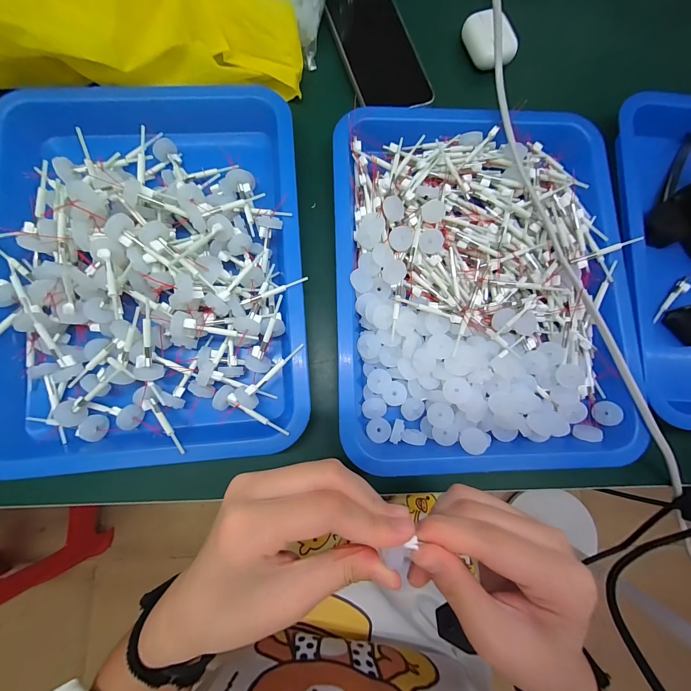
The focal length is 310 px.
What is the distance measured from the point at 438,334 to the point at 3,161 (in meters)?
0.40

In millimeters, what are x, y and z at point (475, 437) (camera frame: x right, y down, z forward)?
(107, 76, 252)

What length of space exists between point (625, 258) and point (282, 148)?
327 millimetres

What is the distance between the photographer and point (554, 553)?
0.15 meters

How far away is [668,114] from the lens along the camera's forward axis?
0.30 metres

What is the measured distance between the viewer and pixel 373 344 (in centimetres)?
25.6

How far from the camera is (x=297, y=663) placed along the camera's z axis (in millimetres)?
269

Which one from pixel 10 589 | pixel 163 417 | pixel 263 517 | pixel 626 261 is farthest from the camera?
pixel 10 589

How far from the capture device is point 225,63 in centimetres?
30.4

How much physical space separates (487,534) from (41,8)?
47.8 cm

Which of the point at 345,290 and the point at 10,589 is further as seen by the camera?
the point at 10,589

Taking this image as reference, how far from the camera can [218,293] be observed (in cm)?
23.4

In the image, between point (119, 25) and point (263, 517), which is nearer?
point (263, 517)

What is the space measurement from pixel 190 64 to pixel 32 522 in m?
1.31

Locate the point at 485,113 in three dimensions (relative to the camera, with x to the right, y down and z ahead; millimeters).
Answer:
(132, -218, 287)

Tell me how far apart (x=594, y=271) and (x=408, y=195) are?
0.607 ft

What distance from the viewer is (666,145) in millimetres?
324

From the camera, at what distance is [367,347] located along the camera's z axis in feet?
0.84

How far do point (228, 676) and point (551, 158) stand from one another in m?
0.55

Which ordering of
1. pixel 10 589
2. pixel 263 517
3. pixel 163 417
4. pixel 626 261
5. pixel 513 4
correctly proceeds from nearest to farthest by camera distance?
pixel 263 517 → pixel 163 417 → pixel 626 261 → pixel 513 4 → pixel 10 589

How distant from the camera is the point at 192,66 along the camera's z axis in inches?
11.57

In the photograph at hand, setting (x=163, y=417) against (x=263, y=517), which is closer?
(x=263, y=517)

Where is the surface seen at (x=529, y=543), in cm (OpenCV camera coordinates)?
(9.2, 9.9, 15.3)
